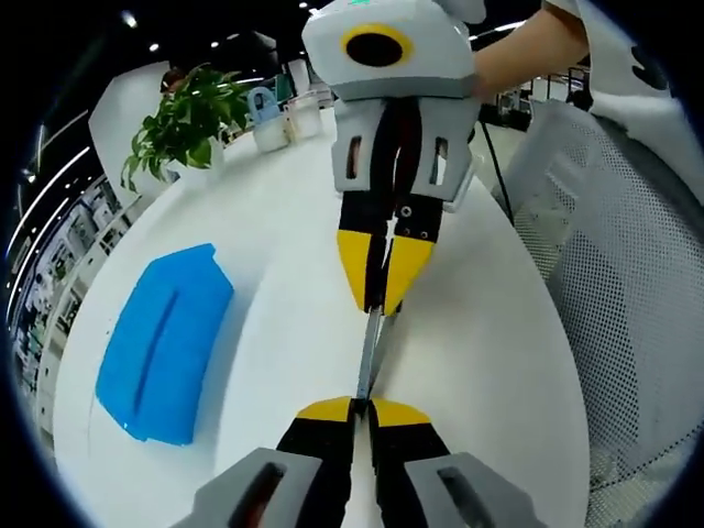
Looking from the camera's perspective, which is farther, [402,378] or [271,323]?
[271,323]

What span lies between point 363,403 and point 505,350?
0.10 m

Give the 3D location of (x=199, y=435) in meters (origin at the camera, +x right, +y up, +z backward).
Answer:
(-0.125, -0.116, -0.114)

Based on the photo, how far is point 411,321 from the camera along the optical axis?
6.20 inches

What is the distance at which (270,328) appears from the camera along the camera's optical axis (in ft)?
0.56

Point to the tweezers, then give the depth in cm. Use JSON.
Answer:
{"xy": [369, 354], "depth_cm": 13.2}

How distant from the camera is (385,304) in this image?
132mm

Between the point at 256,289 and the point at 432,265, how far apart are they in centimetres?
15.9

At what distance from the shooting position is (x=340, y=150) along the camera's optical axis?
12.1 centimetres

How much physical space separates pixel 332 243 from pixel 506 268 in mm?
164

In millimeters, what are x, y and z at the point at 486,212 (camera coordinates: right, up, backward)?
(139, 79, -226)

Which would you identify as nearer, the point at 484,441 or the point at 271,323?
the point at 484,441

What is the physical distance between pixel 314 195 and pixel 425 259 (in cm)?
23.6

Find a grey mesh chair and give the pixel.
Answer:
(616,331)

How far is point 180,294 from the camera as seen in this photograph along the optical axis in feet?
0.69

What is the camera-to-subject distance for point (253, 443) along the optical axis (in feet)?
0.37

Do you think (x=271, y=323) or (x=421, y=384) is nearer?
(x=421, y=384)

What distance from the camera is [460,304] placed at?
0.526 ft

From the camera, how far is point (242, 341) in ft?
0.54
